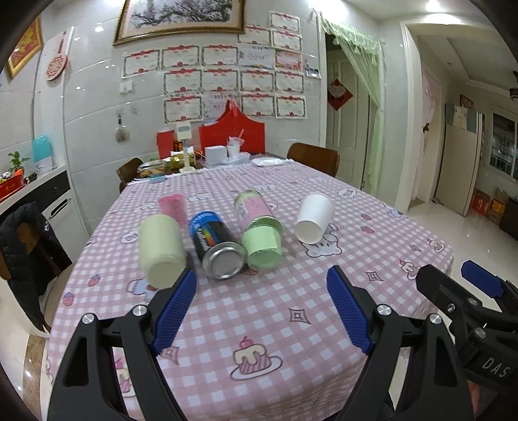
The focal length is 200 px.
| required jaw opening for the white paper cup located at <317, 208> | 6.0cm |
| the pink cup located at <171, 206> camera range | 37.8cm |
| the white paper cup located at <317, 208> distance from viewpoint | 35.6cm |
